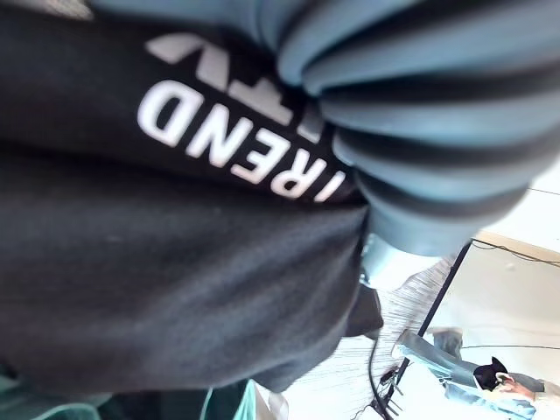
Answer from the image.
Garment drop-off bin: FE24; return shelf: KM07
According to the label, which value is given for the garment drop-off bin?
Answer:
The garment drop-off bin is given as FE24.
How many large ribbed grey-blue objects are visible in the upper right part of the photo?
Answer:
Only one
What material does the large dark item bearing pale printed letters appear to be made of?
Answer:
Fabric
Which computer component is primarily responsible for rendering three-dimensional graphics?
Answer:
The graphics processing unit
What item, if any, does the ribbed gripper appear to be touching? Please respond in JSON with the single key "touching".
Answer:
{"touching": "black fabric with printed lettering"}
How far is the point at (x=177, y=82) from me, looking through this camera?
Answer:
I'd say 65 millimetres.
